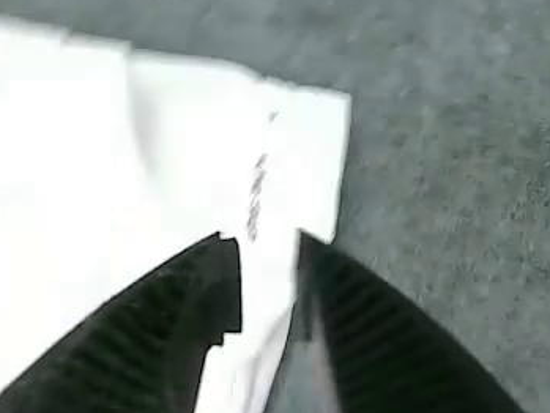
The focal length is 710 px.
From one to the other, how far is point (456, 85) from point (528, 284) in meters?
0.070

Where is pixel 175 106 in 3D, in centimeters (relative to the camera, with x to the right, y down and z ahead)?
(-3.0, -3.0, 21.4)

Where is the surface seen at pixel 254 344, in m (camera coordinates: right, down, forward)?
(-0.006, 0.042, 0.224)

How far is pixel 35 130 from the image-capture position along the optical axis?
0.209m

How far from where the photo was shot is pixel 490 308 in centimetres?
23.7

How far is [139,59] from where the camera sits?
212 millimetres

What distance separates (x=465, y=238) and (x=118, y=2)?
0.433 ft

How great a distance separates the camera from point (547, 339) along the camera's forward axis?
0.241 meters

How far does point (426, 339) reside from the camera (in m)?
0.104

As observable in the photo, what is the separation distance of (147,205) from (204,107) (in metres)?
0.034

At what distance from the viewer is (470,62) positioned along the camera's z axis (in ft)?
0.734

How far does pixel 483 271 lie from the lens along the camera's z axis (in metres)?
0.236

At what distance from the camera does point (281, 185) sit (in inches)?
8.75

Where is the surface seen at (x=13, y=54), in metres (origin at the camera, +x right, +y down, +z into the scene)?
(-0.076, -0.044, 0.206)

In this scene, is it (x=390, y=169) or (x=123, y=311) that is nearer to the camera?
(x=123, y=311)

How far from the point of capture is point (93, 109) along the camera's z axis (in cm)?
21.1

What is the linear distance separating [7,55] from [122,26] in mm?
34

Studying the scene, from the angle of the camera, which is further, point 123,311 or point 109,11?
point 109,11

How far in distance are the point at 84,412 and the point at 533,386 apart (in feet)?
0.616

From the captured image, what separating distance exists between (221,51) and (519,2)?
0.095 metres
